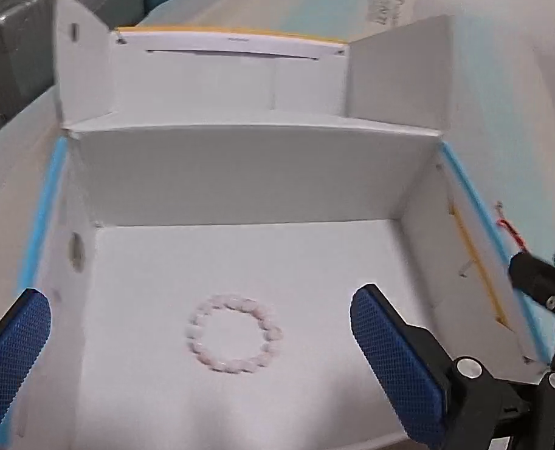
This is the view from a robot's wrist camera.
Depth of the surface at (408, 246) from the viewer, in centimeters?
39.7
The surface at (65, 95) closer than the surface at (34, 181)?
Yep
From where this photo was taken, how far away is the surface at (169, 40), in centimeters?
43.9
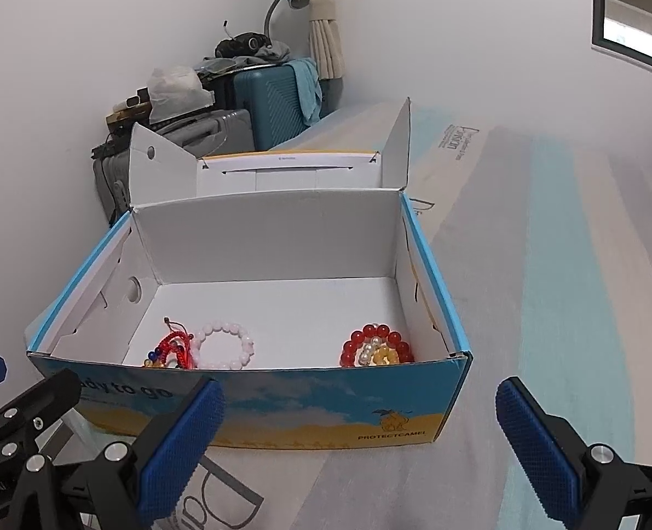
Depth of the surface at (632, 339) from the viewer, in centimeters?
29.1
The surface at (166, 34) closer than the surface at (304, 23)?
Yep
From where this photo was taken, how far away is the surface at (489, 88), in centimeters?
100.9
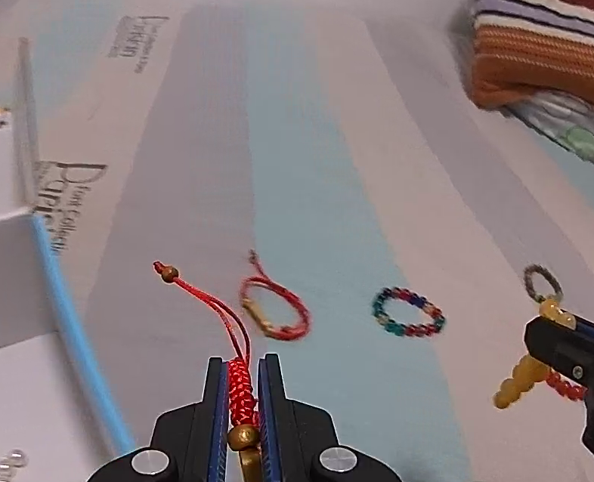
Depth of the surface at (18, 335) from the viewer, in centimeters?
31.2
The surface at (310, 271) closer than the surface at (285, 196)?
Yep
From where this photo was taken, how far away is the surface at (426, 377), in centimeters?
36.9
